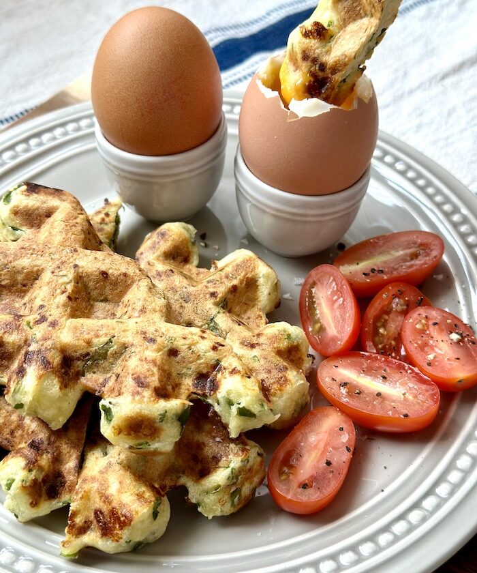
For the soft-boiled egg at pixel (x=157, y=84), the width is four centimetres.
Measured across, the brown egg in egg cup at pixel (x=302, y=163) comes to four centimetres.
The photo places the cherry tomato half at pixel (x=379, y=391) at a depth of thirty-one centimetres.
